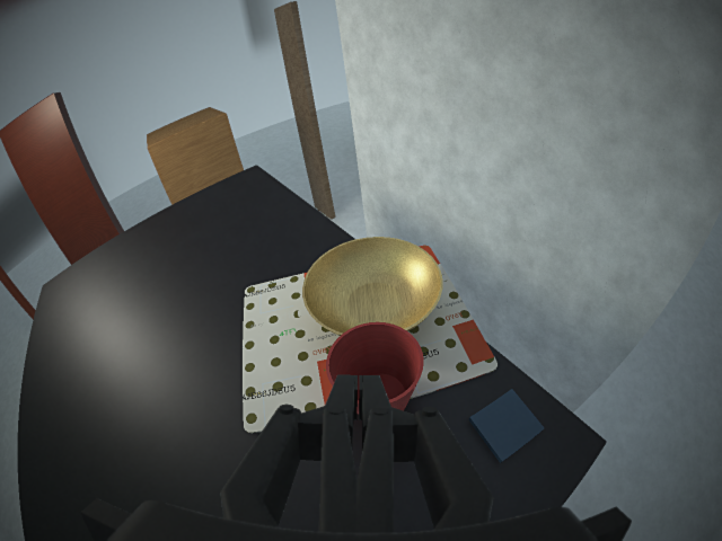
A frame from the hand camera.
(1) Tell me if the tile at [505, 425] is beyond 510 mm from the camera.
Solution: no
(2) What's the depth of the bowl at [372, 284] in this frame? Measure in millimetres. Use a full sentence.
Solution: The camera sees the bowl at [372, 284] at a depth of 467 mm.
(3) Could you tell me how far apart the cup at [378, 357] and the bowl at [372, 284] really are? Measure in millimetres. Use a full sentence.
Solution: The real-world distance between the cup at [378, 357] and the bowl at [372, 284] is approximately 144 mm.
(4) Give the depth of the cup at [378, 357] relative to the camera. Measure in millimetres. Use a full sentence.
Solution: Seen from the camera, the cup at [378, 357] lies at a depth of 344 mm.
